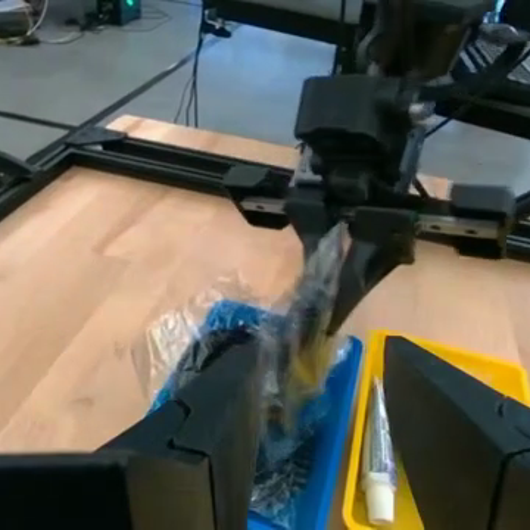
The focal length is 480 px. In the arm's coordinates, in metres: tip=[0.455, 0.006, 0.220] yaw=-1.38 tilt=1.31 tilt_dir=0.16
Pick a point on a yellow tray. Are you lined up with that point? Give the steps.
Yellow tray: pixel (498, 373)
Spot straight below the gripper: below the image
Offset right in the image ≈ 0.169 m
Offset up in the image ≈ 0.159 m
Image right, in the arm's axes = (cos(yaw), sin(yaw)) = (cos(-1.38), sin(-1.38)) = (0.190, -0.982)
Image up, in the arm's axes = (-sin(yaw), cos(yaw)) = (0.982, 0.190)
Move = offset right × image right + offset up × image up = 0.169 × (0.190, -0.982) + 0.159 × (0.982, 0.190) = (0.188, -0.136) m
New position = tip + move = (0.455, 0.006) + (0.188, -0.136) = (0.643, -0.130) m
Distance to move = √(0.188² + (-0.136)²) = 0.232 m
Lined up (within 0.02 m)? 0.232 ≥ 0.02, so no
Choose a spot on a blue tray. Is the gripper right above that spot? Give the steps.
Blue tray: pixel (230, 314)
Spot straight below the gripper: below the image
Offset right in the image ≈ -0.026 m
Offset up in the image ≈ 0.189 m
Image right, in the arm's axes = (cos(yaw), sin(yaw)) = (cos(-1.38), sin(-1.38)) = (0.190, -0.982)
Image up, in the arm's axes = (-sin(yaw), cos(yaw)) = (0.982, 0.190)
Move = offset right × image right + offset up × image up = -0.026 × (0.190, -0.982) + 0.189 × (0.982, 0.190) = (0.181, 0.061) m
New position = tip + move = (0.455, 0.006) + (0.181, 0.061) = (0.636, 0.067) m
Distance to move = √(0.181² + 0.061²) = 0.191 m
Lined up (within 0.02 m)? 0.191 ≥ 0.02, so no
